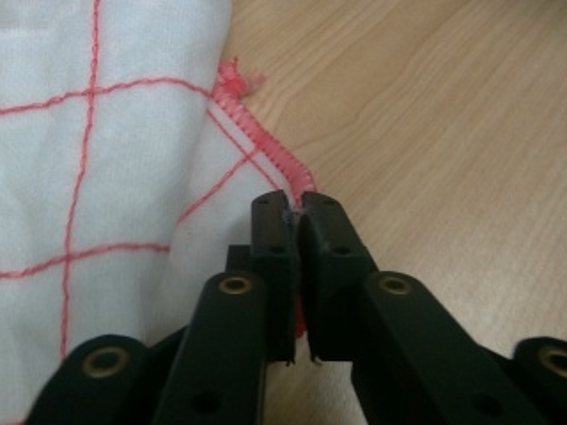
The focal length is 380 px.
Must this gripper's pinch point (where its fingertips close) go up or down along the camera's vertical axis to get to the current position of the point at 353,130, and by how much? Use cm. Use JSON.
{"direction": "up", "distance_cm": 3.5}

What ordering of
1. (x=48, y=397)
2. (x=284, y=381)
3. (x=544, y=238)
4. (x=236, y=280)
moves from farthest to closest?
(x=544, y=238) > (x=284, y=381) > (x=236, y=280) > (x=48, y=397)

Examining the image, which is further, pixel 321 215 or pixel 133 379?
pixel 321 215

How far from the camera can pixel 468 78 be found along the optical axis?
0.492 ft

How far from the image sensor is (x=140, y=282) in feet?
0.304

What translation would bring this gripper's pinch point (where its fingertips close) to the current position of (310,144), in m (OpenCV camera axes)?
(0.007, -0.030, 0.018)

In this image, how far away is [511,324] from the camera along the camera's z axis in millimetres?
111

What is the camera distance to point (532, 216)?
0.126 m

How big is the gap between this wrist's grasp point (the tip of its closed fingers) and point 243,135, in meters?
0.035

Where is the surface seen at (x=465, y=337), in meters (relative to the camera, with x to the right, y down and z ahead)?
(0.027, 0.019, 0.059)

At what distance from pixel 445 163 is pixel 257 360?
0.341ft

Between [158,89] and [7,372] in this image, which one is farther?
[158,89]

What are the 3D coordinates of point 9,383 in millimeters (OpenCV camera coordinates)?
(-62, 39, 82)

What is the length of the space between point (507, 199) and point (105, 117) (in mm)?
134

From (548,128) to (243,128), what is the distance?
0.356 ft

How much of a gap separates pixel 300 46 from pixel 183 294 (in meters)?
0.106

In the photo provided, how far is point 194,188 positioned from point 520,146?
0.368ft

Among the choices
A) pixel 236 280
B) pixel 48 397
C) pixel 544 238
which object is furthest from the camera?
pixel 544 238

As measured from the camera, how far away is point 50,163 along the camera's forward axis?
0.106 m

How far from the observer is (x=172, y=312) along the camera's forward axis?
9.6 centimetres

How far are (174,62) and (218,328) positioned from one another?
10.6 cm

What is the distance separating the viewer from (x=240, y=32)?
0.151 m

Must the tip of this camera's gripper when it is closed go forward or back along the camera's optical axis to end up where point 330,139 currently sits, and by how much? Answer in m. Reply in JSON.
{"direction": "forward", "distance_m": 0.020}

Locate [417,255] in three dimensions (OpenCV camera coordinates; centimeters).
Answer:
(3.9, 1.3, 11.7)

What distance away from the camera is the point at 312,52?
0.491 feet

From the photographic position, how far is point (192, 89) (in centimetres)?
13.1

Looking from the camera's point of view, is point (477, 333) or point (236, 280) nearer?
point (236, 280)
